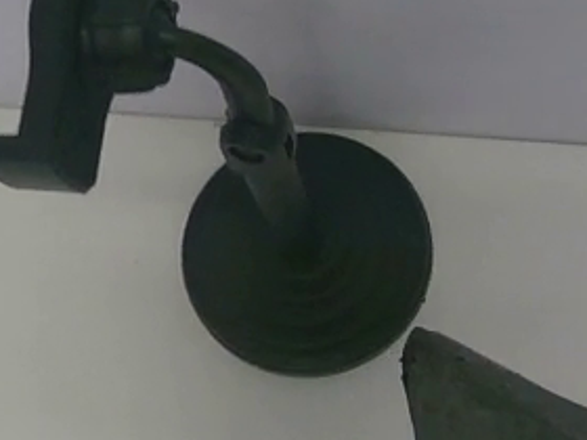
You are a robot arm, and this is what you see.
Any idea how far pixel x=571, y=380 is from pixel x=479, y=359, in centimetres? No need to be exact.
I'd say 24 centimetres.

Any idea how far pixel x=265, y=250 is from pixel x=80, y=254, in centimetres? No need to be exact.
I'd say 9 centimetres.

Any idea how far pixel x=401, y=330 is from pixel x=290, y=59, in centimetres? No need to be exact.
I'd say 12 centimetres.

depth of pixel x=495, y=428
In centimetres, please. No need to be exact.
Pixel x=495, y=428 sits about 11 centimetres away.

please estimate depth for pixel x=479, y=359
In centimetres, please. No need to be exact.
About 13 centimetres from the camera.

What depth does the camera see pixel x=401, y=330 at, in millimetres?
It's about 359 millimetres away.

